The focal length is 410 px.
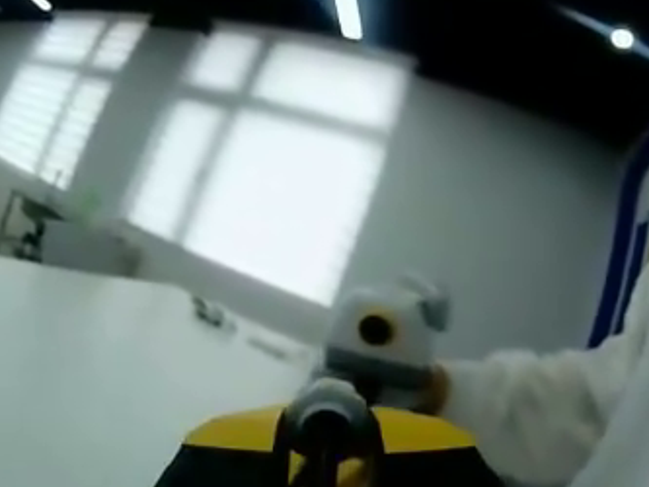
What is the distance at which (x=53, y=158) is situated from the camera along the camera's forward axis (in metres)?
2.821

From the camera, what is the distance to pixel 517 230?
2.288 m

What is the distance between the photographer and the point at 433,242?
235.6 centimetres

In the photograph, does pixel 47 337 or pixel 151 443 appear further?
pixel 47 337

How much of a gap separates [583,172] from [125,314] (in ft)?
8.636

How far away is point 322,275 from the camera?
7.957 ft

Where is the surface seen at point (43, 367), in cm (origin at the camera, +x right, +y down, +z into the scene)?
(-49.2, 22.5, 58.1)

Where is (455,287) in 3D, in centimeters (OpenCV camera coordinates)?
(75.6, 25.9, 230.4)

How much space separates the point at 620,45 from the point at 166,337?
2307 millimetres

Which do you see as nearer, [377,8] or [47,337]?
[47,337]

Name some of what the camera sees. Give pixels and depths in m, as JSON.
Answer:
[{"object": "gland", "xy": [330, 413], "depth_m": 0.106}]

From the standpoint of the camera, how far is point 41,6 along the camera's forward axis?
2.739 m

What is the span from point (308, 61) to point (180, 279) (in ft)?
5.556

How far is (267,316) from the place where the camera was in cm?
243.6

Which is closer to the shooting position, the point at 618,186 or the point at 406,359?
the point at 406,359

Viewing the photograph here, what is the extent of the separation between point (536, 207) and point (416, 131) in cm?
89.4

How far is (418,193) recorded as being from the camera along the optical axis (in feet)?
7.894

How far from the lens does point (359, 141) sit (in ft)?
8.205
